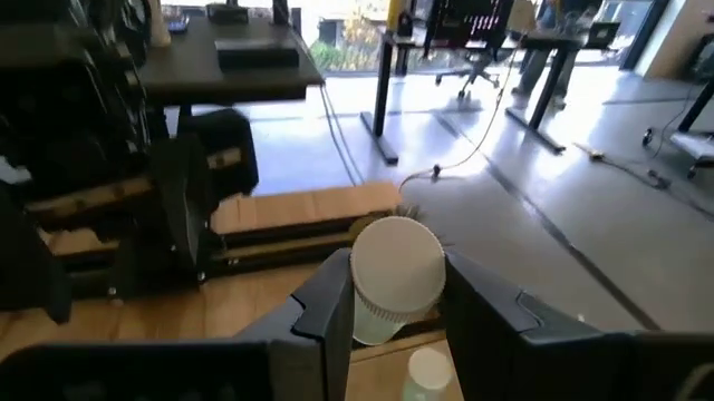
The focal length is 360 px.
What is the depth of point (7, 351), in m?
0.412
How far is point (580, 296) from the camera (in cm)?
167.7
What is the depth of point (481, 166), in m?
2.548
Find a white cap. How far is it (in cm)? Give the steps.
Location: (397, 261)
Edge pixels: (397, 217), (397, 321)
Span in the image = 321 - 217 = 104 px
Actual span: about 2.7 cm
Depth = focal length * actual span / span in the image = 360 * 2.7 / 104 = 9.3 cm
